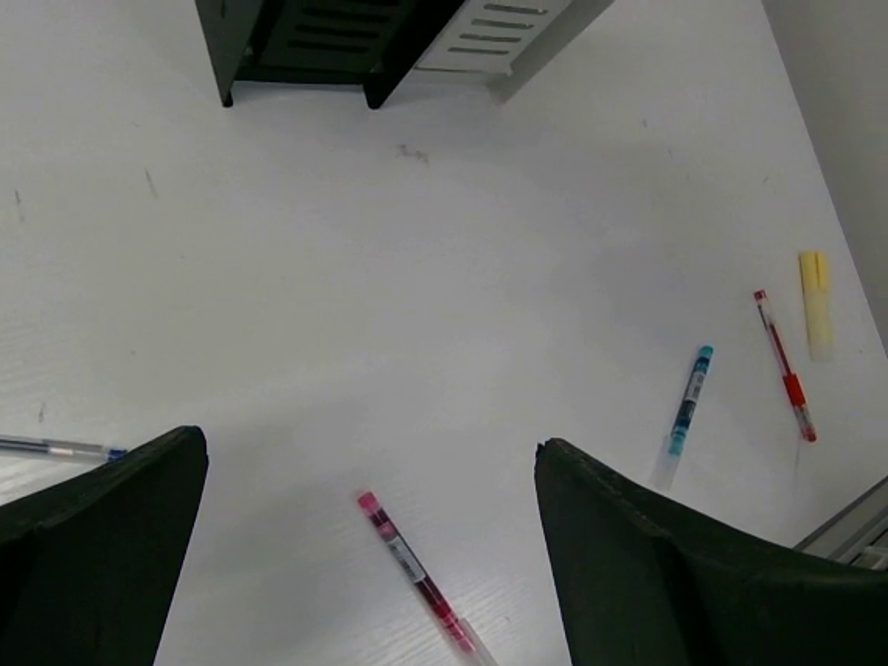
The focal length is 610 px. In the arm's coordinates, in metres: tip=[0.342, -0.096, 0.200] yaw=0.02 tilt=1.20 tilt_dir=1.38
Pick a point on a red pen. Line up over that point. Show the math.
Red pen: pixel (458, 629)
Going straight down, the gripper lands at: (208, 494)
Gap right in the picture ≈ 0.149 m
Gap up in the picture ≈ -0.072 m
Picture right, in the arm's axes = (cos(yaw), sin(yaw)) = (cos(0.02), sin(0.02)) = (1.000, 0.020)
Picture up, in the arm's axes = (-sin(yaw), cos(yaw)) = (-0.020, 1.000)
Move = gap right · picture right + gap up · picture up = 0.149 · (1.000, 0.020) + (-0.072) · (-0.020, 1.000) = (0.150, -0.069) m
Goal = tip + move = (0.342, -0.096) + (0.150, -0.069) = (0.492, -0.165) m
Length of the move = √(0.150² + (-0.069)²) = 0.165 m
Lined up before moving (within 0.02 m)? 0.165 ≥ 0.02, so no
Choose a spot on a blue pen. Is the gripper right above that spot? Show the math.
Blue pen: pixel (668, 461)
Going straight down, the gripper lands at: (208, 494)
Gap right in the picture ≈ 0.349 m
Gap up in the picture ≈ 0.039 m
Picture right, in the arm's axes = (cos(yaw), sin(yaw)) = (cos(0.02), sin(0.02)) = (1.000, 0.020)
Picture up, in the arm's axes = (-sin(yaw), cos(yaw)) = (-0.020, 1.000)
Move = gap right · picture right + gap up · picture up = 0.349 · (1.000, 0.020) + 0.039 · (-0.020, 1.000) = (0.348, 0.046) m
Goal = tip + move = (0.342, -0.096) + (0.348, 0.046) = (0.690, -0.050) m
Length of the move = √(0.348² + 0.046²) = 0.351 m
Lined up (within 0.02 m)? 0.351 ≥ 0.02, so no
